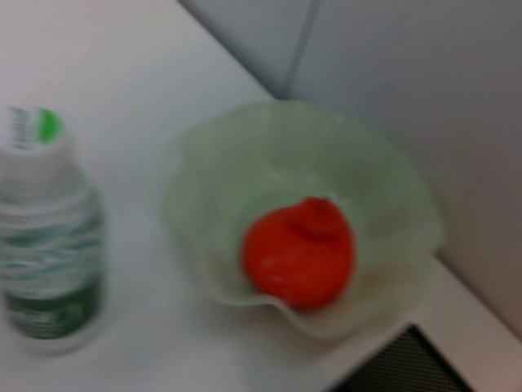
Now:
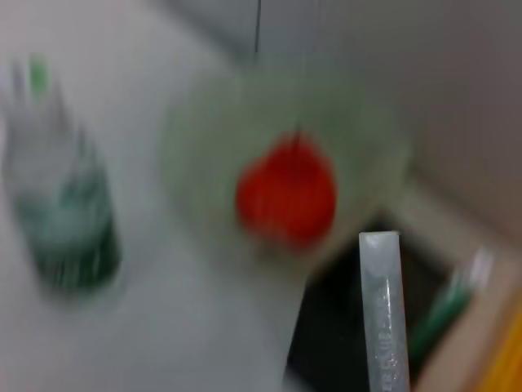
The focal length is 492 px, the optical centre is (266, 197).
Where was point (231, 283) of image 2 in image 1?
[206, 363]
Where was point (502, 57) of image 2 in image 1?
out of view
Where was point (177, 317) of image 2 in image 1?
out of view
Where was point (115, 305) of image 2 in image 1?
[68, 372]
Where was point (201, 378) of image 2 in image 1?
out of view
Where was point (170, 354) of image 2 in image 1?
out of view
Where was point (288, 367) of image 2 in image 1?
out of view
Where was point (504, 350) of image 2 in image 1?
out of view
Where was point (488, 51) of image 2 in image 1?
out of view
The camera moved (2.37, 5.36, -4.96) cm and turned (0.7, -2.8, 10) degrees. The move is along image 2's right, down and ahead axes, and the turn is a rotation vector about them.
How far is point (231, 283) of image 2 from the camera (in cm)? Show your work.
Same point in image 1: (206, 363)
Lens distortion: small
With the camera's turn undone = (206, 363) rotated by (-0.7, 2.8, -10) degrees = (260, 375)
Parallax in y = 375 - 283 = 92 px
Pixels from centre = 375 - 197 = 178 px
Depth = (focal length · move down - pixels from centre · move ahead) / parallax = (492 · 5.36 - 178 · (-4.96)) / 92 = (2637.12 - (-882.88)) / 92 = 3520 / 92 = 38.3 cm
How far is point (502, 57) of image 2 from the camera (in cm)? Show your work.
Same point in image 1: out of view, so can't triangulate
Estimated depth ≈ 38.7 cm
